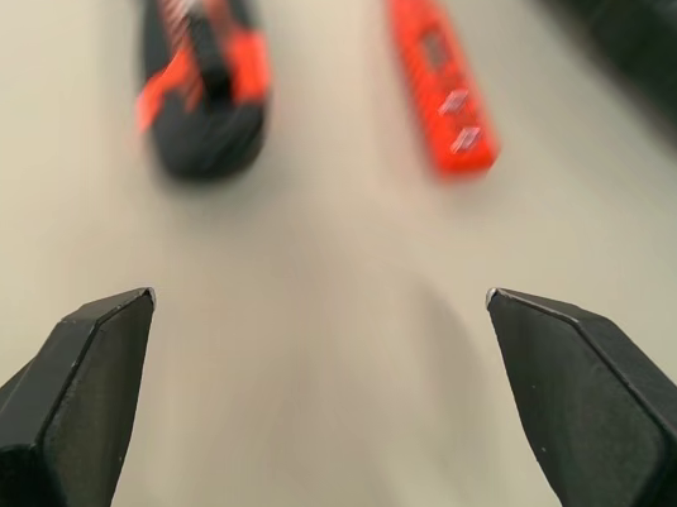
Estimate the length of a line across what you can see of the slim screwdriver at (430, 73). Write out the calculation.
True span ≈ 1.8 cm
Opposite edges: (407, 81), (466, 63)
Span in the image = √((466 − 407)² + (81 − 63)²) = 62 px
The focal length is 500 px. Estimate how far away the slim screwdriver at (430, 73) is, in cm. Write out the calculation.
Depth = focal length × true span ÷ span in the image = 500 × 1.8 ÷ 62 = 14.5 cm
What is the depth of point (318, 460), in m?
0.119
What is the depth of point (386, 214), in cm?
14.5
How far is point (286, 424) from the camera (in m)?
0.121
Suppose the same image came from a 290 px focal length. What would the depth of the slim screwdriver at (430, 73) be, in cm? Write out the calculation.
Depth = focal length × true span ÷ span in the image = 290 × 1.8 ÷ 62 = 8.4 cm
